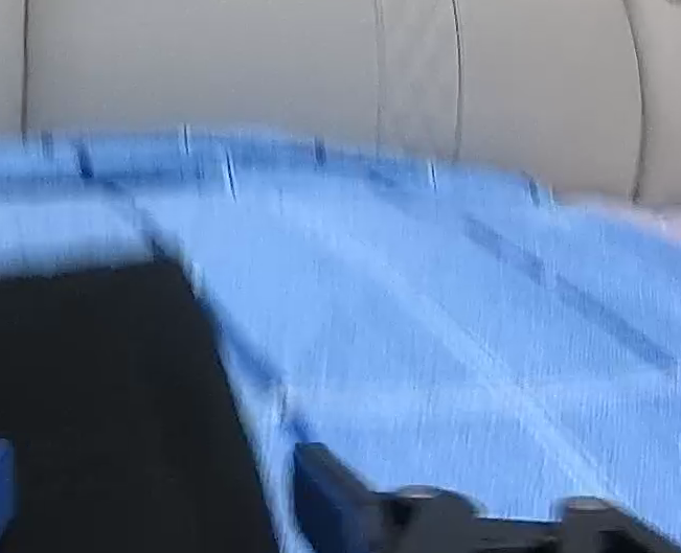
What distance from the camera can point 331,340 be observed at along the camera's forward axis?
31.6 centimetres

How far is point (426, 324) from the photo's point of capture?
34.7cm

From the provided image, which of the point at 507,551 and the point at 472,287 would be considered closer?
the point at 507,551

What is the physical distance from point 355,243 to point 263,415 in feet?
0.640

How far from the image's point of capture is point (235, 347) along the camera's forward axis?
0.299 metres

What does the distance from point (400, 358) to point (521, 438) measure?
0.063 m

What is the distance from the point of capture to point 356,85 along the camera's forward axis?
0.632 m

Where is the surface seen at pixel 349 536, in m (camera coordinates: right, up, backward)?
(0.002, -0.033, -0.097)

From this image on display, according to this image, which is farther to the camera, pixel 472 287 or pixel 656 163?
pixel 656 163

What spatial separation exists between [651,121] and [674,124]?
0.129 feet

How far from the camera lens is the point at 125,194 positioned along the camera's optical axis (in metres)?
0.479

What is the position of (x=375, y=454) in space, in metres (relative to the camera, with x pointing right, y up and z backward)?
(0.013, -0.058, -0.252)

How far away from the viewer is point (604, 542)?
0.293 feet

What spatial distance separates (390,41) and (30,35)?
11.67 inches

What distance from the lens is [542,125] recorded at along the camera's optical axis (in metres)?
0.725

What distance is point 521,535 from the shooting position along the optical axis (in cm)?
9.3

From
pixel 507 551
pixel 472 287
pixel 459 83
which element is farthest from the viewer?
pixel 459 83

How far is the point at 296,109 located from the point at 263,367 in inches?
14.45

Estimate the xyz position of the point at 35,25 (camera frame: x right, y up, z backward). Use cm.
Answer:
(-23.1, 19.7, -55.1)

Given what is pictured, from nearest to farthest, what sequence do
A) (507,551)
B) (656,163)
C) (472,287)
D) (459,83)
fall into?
(507,551) < (472,287) < (459,83) < (656,163)

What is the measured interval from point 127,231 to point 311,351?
0.510ft

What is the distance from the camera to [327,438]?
25.4 cm

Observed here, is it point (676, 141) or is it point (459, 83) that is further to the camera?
point (676, 141)
